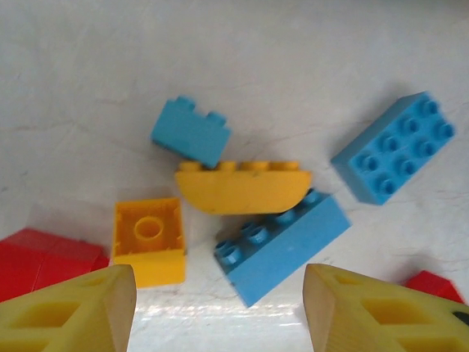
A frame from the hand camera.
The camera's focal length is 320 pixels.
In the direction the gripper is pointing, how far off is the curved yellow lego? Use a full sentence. Only counting the approach direction, the curved yellow lego is forward of the fingertip plane by 5.6 cm.
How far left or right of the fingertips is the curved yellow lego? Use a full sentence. In the left-right direction, the curved yellow lego is displaced from the claw by 1.1 cm to the right.
